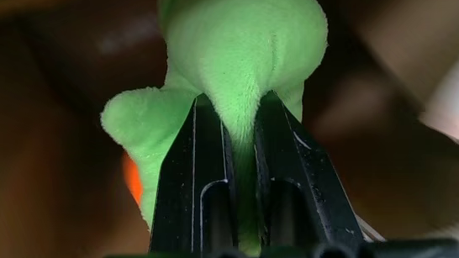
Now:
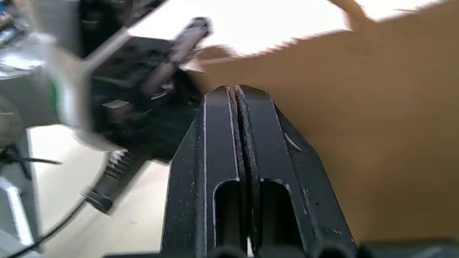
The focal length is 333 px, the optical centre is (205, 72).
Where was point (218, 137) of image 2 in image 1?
on the gripper
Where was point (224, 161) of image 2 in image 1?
on the gripper
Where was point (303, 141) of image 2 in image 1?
on the gripper
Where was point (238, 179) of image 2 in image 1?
on the gripper
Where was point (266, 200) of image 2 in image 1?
on the gripper
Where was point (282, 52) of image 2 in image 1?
moved
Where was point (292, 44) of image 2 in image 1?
moved
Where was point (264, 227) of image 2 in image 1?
on the gripper
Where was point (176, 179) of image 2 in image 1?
on the gripper
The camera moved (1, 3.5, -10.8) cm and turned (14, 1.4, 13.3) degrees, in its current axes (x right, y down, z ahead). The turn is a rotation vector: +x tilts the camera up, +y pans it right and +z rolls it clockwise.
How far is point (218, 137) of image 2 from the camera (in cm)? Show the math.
Same point in image 1: it moves with the camera, so can't triangulate
Estimated depth ≈ 7.1 cm
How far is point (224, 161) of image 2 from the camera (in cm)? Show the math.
Same point in image 1: it moves with the camera, so can't triangulate
Estimated depth ≈ 6.6 cm
